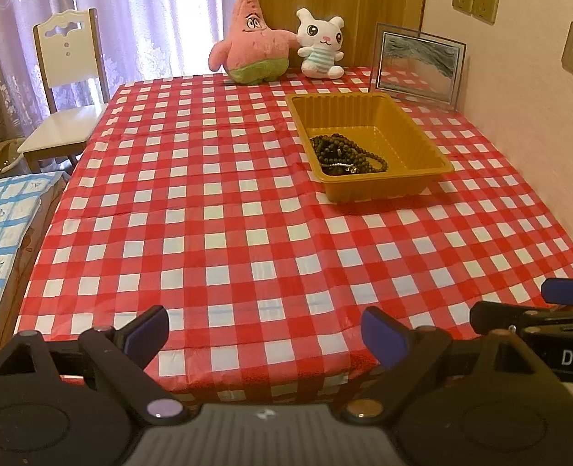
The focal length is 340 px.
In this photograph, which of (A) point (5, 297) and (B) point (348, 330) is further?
(A) point (5, 297)

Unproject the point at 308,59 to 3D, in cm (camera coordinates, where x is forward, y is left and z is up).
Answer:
(74.8, -5.9, 41.5)

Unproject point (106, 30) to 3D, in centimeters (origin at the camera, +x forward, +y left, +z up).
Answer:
(126.9, 85.7, 97.8)

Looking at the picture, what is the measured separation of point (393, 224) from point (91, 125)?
1398 millimetres

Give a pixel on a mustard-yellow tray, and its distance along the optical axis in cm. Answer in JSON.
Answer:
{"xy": [421, 138], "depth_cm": 50.6}

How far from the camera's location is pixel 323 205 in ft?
1.556

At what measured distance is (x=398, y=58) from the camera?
2.192ft

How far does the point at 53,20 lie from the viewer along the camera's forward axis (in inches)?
43.55

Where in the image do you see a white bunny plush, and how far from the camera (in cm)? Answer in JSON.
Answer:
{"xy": [320, 44], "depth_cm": 73.0}

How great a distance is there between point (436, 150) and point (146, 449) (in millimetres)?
525

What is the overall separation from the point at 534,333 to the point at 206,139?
1.903ft

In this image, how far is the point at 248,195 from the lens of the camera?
490mm

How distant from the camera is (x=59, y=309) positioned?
0.333 meters

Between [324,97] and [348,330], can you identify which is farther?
[324,97]

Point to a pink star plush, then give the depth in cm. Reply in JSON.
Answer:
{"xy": [249, 42], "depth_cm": 68.1}

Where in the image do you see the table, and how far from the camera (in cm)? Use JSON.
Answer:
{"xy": [228, 230], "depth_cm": 44.0}

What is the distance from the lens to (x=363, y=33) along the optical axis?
2.628 feet

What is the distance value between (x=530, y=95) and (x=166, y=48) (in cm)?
156.1

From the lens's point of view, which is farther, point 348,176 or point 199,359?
point 348,176

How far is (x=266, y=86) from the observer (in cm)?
75.9

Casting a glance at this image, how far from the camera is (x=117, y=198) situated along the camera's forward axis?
47.2 centimetres
